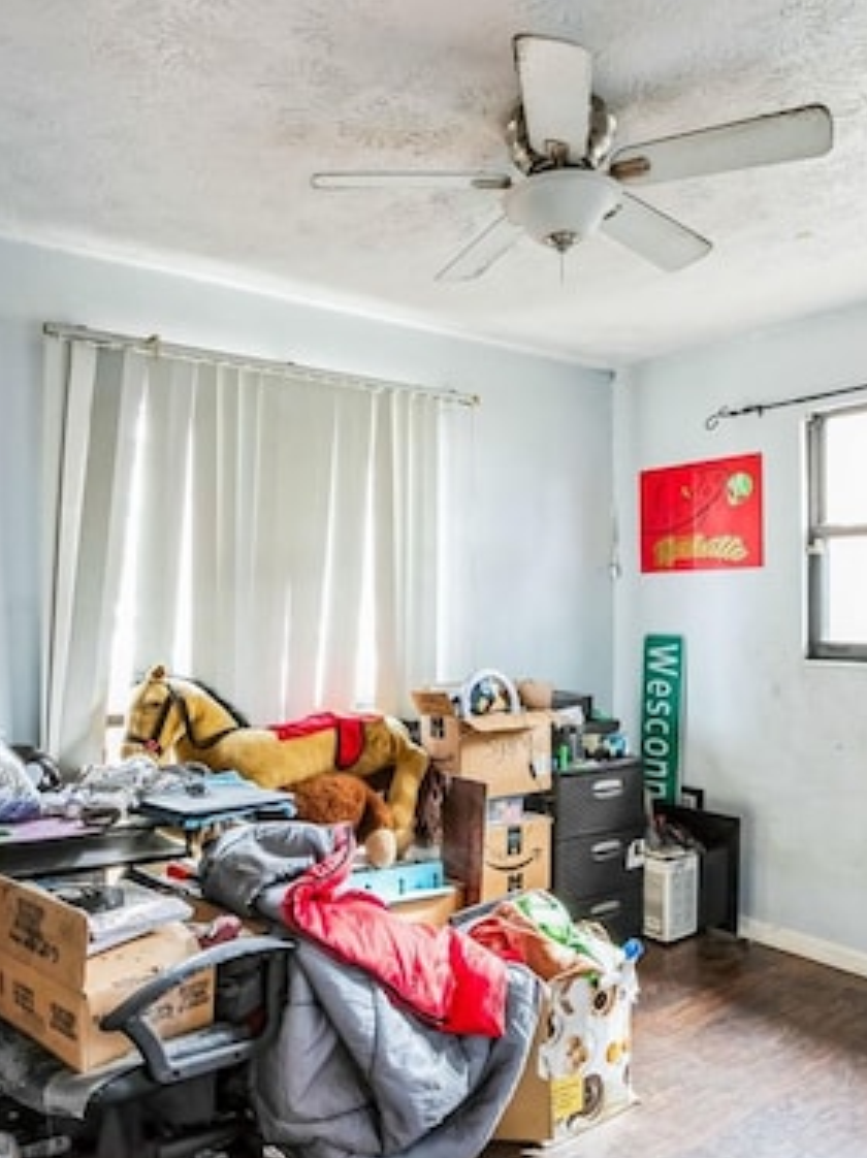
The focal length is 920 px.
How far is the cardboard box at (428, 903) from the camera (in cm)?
284.5
